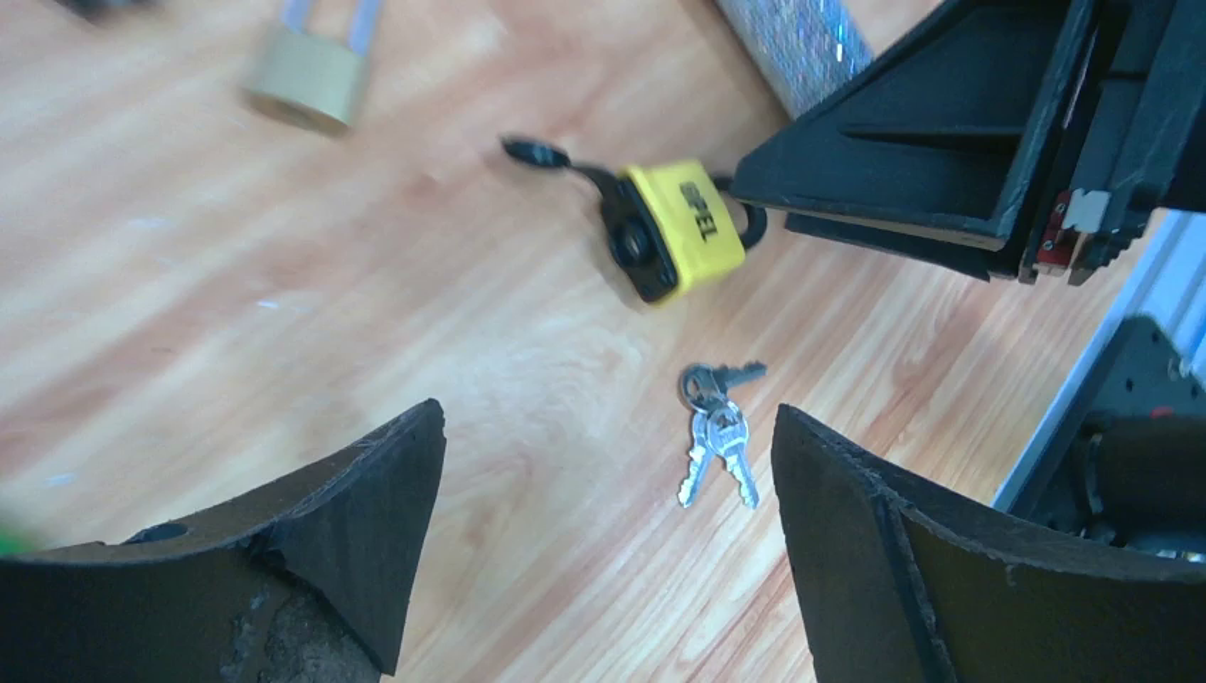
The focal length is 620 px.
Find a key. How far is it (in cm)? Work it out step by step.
Pixel: (701, 454)
Edge pixels: (692, 502), (708, 417)
Size in the image = √((708 − 692)² + (502 − 417)²) = 86 px
True size ≈ 3.2 cm
Distance from the camera = focal length × true size ÷ size in the image = 620 × 3.2 ÷ 86 = 23.1 cm
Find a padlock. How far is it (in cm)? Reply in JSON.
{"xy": [312, 74], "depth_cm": 19.4}
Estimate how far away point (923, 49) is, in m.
0.159
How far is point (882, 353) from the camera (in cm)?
27.4
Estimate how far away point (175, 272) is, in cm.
18.1
